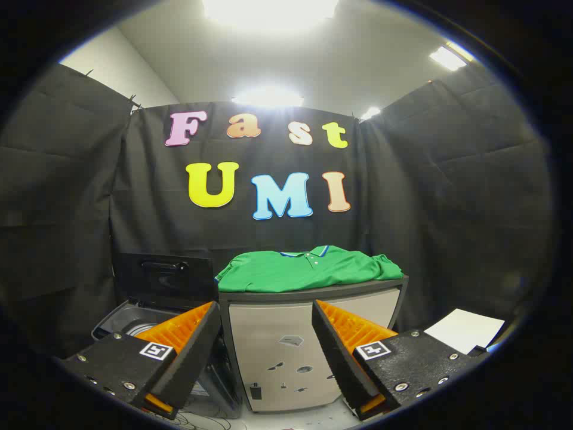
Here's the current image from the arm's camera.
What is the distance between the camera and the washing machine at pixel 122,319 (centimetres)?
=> Approximately 37.2 centimetres.
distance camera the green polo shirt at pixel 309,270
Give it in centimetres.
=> The green polo shirt at pixel 309,270 sits about 41.0 centimetres away.
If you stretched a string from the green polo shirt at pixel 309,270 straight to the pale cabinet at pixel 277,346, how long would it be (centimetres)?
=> ~21.0 centimetres
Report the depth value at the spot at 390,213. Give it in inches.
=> Its depth is about 42.0 inches.
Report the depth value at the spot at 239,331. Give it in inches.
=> Maybe 12.2 inches.
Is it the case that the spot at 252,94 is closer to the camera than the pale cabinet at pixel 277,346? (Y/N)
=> N
